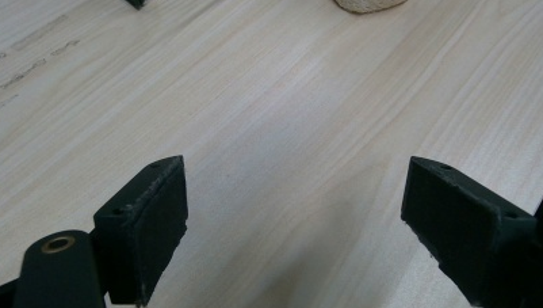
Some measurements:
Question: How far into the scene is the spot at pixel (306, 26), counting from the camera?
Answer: 19.2 cm

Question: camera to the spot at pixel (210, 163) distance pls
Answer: 15.4 cm

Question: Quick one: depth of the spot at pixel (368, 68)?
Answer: 17.8 cm

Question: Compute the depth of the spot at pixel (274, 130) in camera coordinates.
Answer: 16.2 cm

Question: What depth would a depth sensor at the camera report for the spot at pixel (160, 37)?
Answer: 19.1 cm

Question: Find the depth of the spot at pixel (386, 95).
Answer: 17.0 cm

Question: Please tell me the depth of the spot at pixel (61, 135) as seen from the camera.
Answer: 16.3 cm

